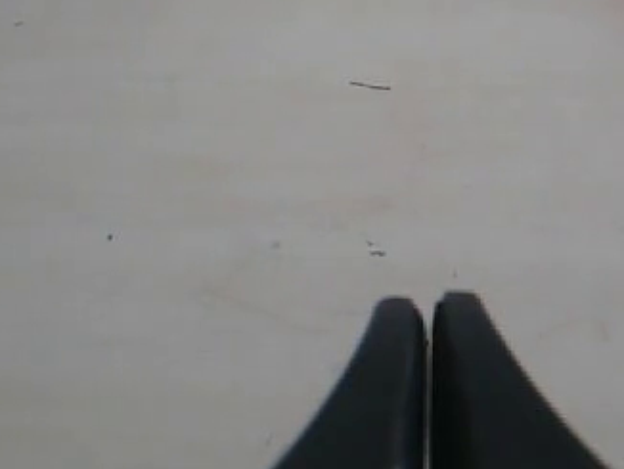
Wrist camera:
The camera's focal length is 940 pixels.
Looking through the camera, the surface at (475,370) is about 98 millimeters away.
Measured from the camera, the surface at (177,276) is 353 millimeters away.
From the lens, the surface at (448,71) is about 423 millimeters away.
Of the surface at (278,418) and the surface at (71,152), the more remote from the camera is the surface at (71,152).
The distance between the lens and the surface at (113,270) is 361 millimeters.
